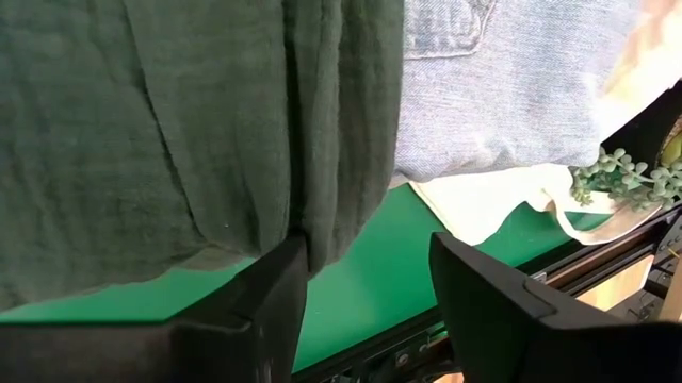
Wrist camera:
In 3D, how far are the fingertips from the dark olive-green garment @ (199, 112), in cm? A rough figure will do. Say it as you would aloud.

Seven centimetres.

